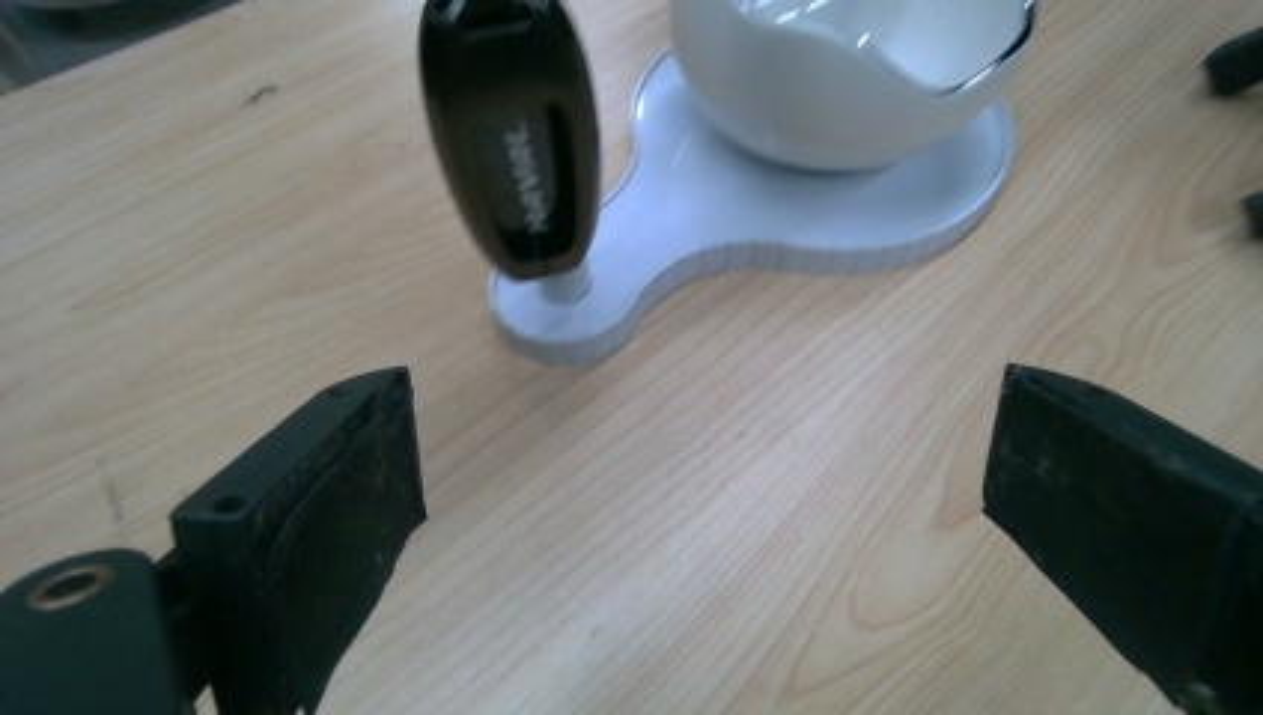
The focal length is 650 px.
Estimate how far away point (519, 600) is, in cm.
19.8
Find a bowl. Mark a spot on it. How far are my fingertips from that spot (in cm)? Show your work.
Where the fingertips would meet: pixel (686, 400), depth ≈ 11.4 cm
Bowl: pixel (850, 75), depth ≈ 20.6 cm
Forward = object depth - fingertip depth = 20.6 - 11.4 = 9.2 cm
Right of the fingertips ≈ 6.0 cm
Down from the fingertips ≈ -9.8 cm
Straight-line distance = √(forward² + right² + down²) = √(9.2² + 6.0² + (-9.8)²) = 14.7 cm
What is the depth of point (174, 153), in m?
0.319
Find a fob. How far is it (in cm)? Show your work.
Position in the image: (507, 141)
Opposite edges: (435, 146), (598, 125)
Apparent size = √((598 - 435)² + (146 - 125)²) = 164 px
True size ≈ 4.0 cm
Distance from the camera = focal length × true size / apparent size = 650 × 4.0 / 164 = 15.9 cm
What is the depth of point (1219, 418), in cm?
22.1
